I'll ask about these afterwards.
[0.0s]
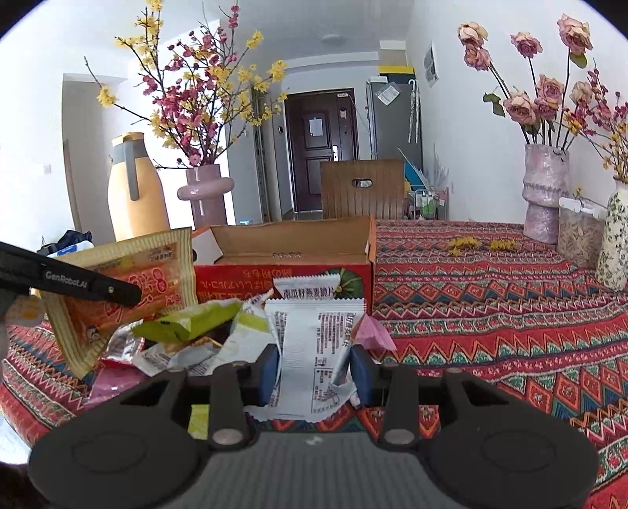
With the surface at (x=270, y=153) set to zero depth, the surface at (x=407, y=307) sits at -3444 millimeters.
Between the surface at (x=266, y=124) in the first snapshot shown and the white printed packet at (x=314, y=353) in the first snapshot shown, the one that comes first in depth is the white printed packet at (x=314, y=353) in the first snapshot shown.
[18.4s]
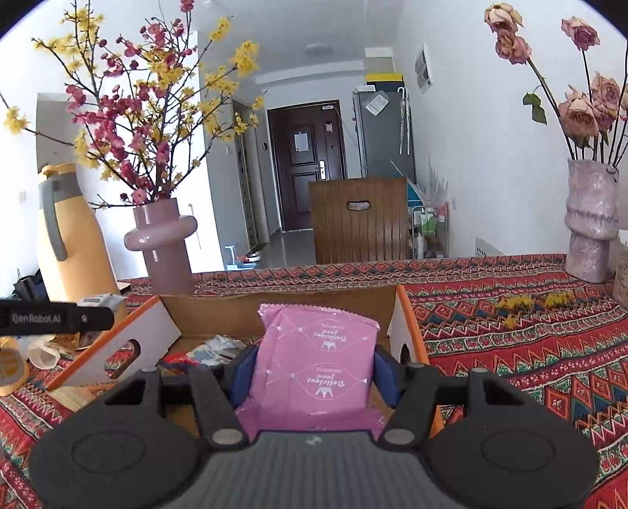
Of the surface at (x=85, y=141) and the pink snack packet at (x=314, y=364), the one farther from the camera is the surface at (x=85, y=141).
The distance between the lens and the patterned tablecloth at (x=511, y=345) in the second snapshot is 285 millimeters.
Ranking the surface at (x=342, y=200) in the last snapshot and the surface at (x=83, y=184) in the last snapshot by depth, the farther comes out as the surface at (x=83, y=184) in the last snapshot.
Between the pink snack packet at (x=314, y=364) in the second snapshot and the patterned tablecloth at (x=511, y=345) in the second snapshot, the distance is 295 millimeters.
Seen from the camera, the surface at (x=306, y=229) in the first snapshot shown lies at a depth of 522 millimeters.
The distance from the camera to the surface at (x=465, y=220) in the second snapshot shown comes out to 1509 millimeters.
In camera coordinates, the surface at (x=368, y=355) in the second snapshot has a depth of 112 millimeters.
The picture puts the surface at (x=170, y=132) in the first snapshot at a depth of 521 millimeters.
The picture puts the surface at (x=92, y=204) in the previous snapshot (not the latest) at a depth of 3170 millimeters.
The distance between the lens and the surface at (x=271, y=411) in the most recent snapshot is 100 millimeters.
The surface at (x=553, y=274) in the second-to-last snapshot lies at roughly 383 millimeters from the camera.
